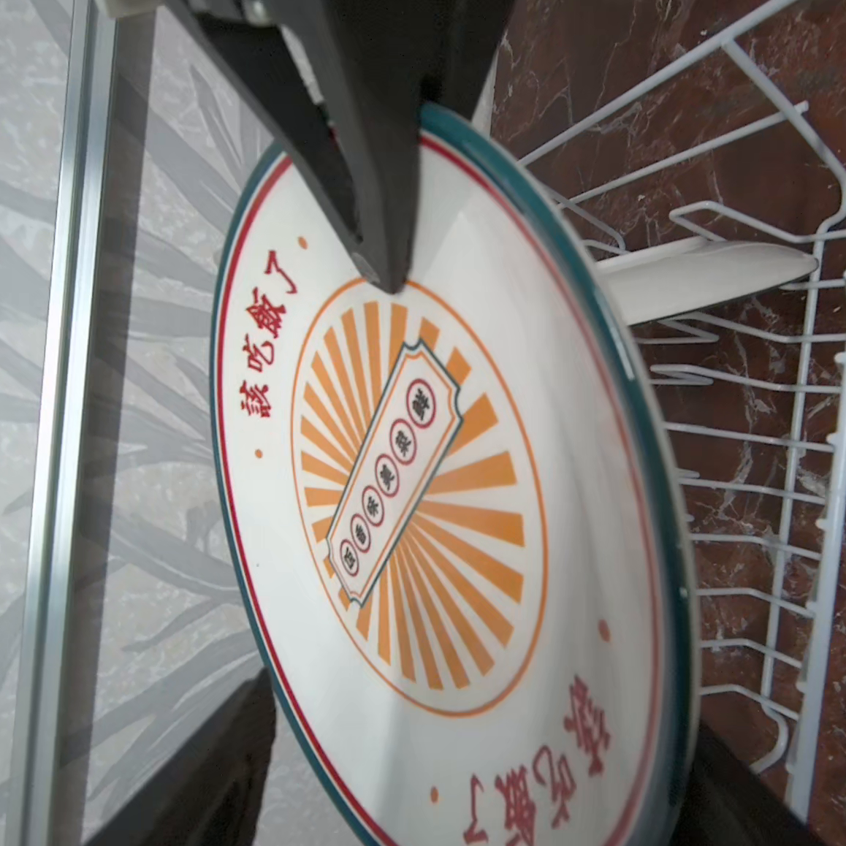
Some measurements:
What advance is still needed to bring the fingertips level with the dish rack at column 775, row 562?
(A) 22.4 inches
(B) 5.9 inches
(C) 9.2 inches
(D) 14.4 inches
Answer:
(B) 5.9 inches
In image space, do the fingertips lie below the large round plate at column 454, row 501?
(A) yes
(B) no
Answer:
(A) yes
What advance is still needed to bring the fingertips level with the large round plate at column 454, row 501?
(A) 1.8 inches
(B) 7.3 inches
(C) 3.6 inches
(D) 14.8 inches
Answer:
(A) 1.8 inches
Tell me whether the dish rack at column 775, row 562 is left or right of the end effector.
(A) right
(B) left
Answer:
(A) right
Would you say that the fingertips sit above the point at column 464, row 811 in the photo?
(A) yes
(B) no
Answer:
(A) yes
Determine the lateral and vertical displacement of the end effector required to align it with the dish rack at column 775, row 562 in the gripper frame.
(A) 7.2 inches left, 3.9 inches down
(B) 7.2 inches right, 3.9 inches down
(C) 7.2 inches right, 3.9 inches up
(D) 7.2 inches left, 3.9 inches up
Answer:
(B) 7.2 inches right, 3.9 inches down
